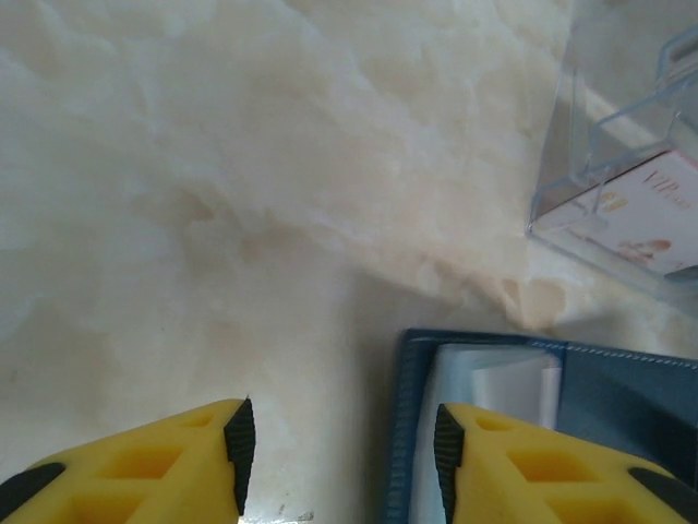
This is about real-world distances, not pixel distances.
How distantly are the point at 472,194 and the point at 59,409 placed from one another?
16.1 cm

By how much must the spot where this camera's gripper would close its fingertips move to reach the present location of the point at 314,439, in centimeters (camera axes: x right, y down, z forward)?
(-1.0, 2.6, 5.4)

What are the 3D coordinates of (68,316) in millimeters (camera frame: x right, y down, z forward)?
(-76, 14, 118)

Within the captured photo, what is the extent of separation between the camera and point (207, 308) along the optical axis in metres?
0.13

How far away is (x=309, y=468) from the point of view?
147 millimetres

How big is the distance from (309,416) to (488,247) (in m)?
0.10

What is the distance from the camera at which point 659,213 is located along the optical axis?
0.17 metres

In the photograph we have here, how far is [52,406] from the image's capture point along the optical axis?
0.382ft

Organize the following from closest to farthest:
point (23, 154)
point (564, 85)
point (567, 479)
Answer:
point (567, 479) → point (23, 154) → point (564, 85)

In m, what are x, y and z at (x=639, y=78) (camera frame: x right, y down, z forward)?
(0.157, -0.099, 0.224)

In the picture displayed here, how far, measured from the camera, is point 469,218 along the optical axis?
176mm

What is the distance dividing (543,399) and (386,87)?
136 millimetres

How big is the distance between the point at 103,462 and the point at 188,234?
78 millimetres

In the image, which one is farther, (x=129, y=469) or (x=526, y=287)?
(x=526, y=287)

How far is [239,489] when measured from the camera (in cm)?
8.4

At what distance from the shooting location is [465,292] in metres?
0.17

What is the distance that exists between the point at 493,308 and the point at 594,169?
67 millimetres

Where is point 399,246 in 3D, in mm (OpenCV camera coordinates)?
(22, -7, 162)

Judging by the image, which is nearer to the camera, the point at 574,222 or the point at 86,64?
the point at 86,64

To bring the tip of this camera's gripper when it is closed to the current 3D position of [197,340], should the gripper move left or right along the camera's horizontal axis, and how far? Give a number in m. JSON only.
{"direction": "left", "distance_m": 0.045}

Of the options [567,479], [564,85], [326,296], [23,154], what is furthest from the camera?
[564,85]

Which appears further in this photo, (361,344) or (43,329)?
(361,344)

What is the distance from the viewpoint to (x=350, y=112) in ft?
0.51

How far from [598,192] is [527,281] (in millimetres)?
46

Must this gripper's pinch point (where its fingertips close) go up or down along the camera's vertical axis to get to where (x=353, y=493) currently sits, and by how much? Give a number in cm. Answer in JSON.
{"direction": "down", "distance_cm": 4.8}

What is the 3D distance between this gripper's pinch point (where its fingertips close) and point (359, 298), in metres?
0.07

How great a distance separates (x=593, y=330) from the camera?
0.678ft
